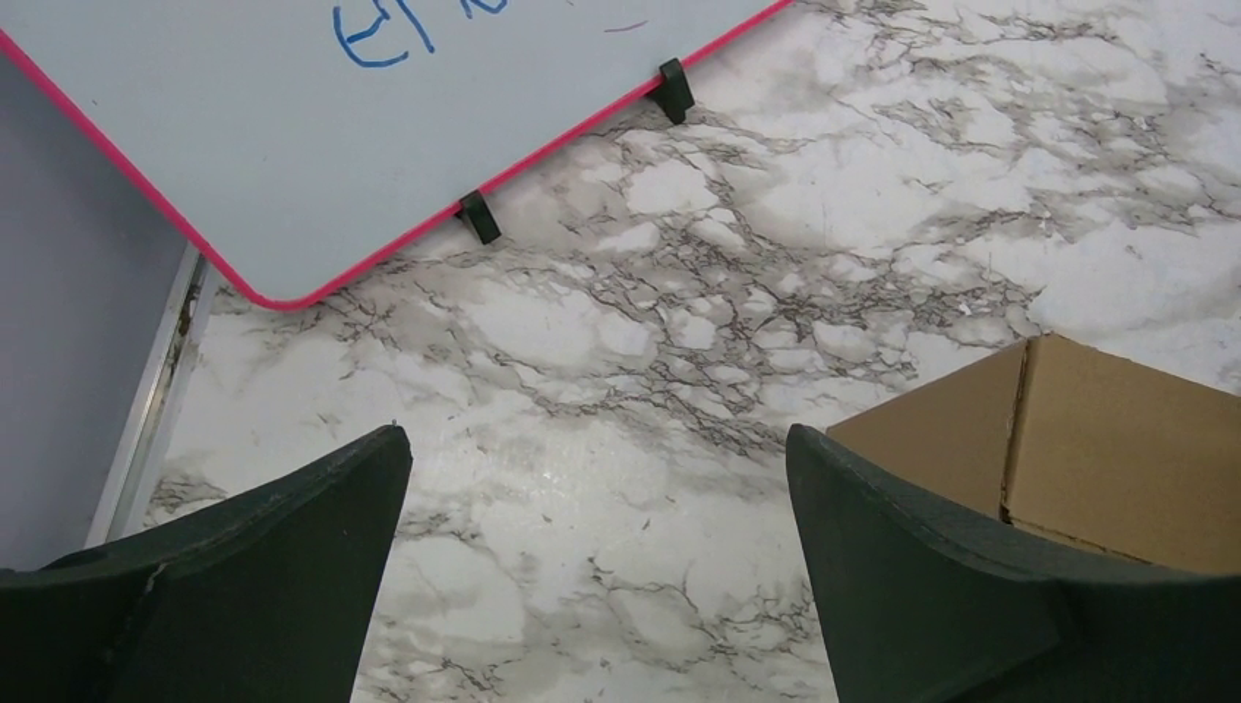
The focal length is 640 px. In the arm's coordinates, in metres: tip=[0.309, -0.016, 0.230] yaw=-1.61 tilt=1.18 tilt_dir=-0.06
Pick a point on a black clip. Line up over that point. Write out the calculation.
Black clip: pixel (476, 216)
Spot straight below the gripper: (594, 509)
Gap right in the image ≈ -0.070 m
Gap up in the image ≈ 0.164 m
Image right, in the arm's axes = (cos(yaw), sin(yaw)) = (cos(-1.61), sin(-1.61)) = (-0.039, -0.999)
Image up, in the arm's axes = (-sin(yaw), cos(yaw)) = (0.999, -0.039)
Move = gap right × image right + gap up × image up = -0.070 × (-0.039, -0.999) + 0.164 × (0.999, -0.039) = (0.167, 0.064) m
Goal = tip + move = (0.309, -0.016) + (0.167, 0.064) = (0.476, 0.048) m
Distance to move = √(0.167² + 0.064²) = 0.179 m
Lined up to begin with (within 0.02 m)? 0.179 ≥ 0.02, so no
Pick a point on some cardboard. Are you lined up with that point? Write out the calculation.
Cardboard: pixel (1074, 443)
Spot straight below the gripper: (594, 509)
Gap right in the image ≈ 0.146 m
Gap up in the image ≈ 0.006 m
Image right, in the arm's axes = (cos(yaw), sin(yaw)) = (cos(-1.61), sin(-1.61)) = (-0.039, -0.999)
Image up, in the arm's axes = (-sin(yaw), cos(yaw)) = (0.999, -0.039)
Move = gap right × image right + gap up × image up = 0.146 × (-0.039, -0.999) + 0.006 × (0.999, -0.039) = (0.000, -0.146) m
Goal = tip + move = (0.309, -0.016) + (0.000, -0.146) = (0.309, -0.162) m
Distance to move = √(0.000² + (-0.146)²) = 0.146 m
Lined up (within 0.02 m)? 0.146 ≥ 0.02, so no
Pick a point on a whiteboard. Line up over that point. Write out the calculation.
Whiteboard: pixel (308, 120)
Spot straight below the gripper: (594, 509)
Gap right in the image ≈ -0.146 m
Gap up in the image ≈ 0.184 m
Image right, in the arm's axes = (cos(yaw), sin(yaw)) = (cos(-1.61), sin(-1.61)) = (-0.039, -0.999)
Image up, in the arm's axes = (-sin(yaw), cos(yaw)) = (0.999, -0.039)
Move = gap right × image right + gap up × image up = -0.146 × (-0.039, -0.999) + 0.184 × (0.999, -0.039) = (0.190, 0.139) m
Goal = tip + move = (0.309, -0.016) + (0.190, 0.139) = (0.499, 0.123) m
Distance to move = √(0.190² + 0.139²) = 0.235 m
Lined up to begin with (within 0.02 m)? 0.235 ≥ 0.02, so no
